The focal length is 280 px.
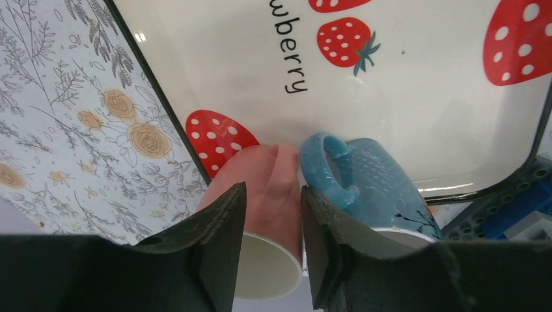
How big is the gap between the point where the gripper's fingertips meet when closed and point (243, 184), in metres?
0.02

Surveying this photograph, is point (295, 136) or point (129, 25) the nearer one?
point (129, 25)

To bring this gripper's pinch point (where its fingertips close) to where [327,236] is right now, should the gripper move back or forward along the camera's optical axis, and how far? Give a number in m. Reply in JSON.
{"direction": "back", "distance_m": 0.066}

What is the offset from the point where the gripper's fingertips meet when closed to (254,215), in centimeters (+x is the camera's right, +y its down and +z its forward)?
(-1.1, 1.4, 1.2)

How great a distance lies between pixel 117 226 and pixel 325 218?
1.140ft

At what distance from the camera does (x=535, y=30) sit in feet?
0.55

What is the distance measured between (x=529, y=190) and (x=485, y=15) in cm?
15.3

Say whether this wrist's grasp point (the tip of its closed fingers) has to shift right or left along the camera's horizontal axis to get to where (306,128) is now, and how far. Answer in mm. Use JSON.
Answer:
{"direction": "right", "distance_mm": 26}

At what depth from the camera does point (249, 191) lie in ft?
0.58

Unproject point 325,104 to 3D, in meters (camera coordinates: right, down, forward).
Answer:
(0.037, -0.042, 0.217)

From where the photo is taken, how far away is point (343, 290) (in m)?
0.07

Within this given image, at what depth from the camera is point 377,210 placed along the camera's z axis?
15.0cm

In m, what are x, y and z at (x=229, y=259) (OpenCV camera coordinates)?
(-0.017, 0.035, 0.097)

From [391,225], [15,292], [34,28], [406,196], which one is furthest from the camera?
[34,28]

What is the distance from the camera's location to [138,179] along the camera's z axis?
29.7 centimetres

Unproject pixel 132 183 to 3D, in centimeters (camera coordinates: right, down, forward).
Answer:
(-15.7, 2.7, 30.2)

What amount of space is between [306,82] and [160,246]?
16.7cm

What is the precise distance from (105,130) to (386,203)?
25.2 cm

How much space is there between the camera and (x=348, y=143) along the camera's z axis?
0.23m

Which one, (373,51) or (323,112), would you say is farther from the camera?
(323,112)

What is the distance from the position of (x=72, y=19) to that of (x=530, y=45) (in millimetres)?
309

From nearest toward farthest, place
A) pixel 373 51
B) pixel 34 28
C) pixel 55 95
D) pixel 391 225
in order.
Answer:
pixel 391 225 → pixel 373 51 → pixel 34 28 → pixel 55 95

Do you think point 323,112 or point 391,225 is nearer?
point 391,225

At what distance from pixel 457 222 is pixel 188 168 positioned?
0.27 metres

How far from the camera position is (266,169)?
20.0 cm

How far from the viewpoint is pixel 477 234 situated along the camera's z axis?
27.1cm

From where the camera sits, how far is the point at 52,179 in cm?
31.5
